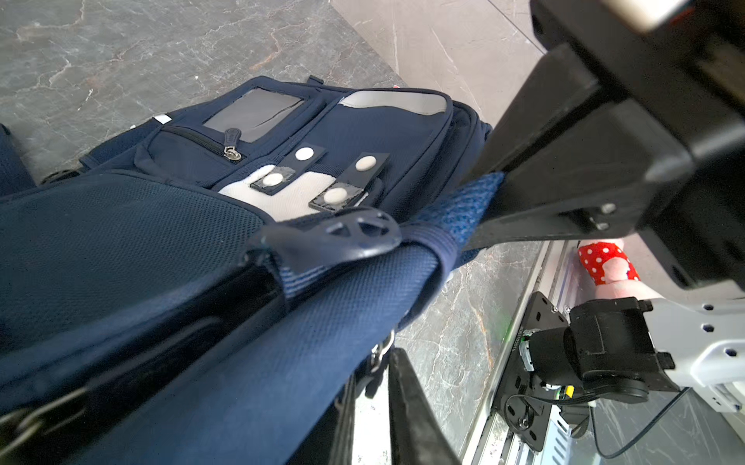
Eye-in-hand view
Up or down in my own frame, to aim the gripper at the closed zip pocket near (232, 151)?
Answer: Up
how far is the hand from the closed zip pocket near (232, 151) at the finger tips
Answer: Roughly 0.227 meters
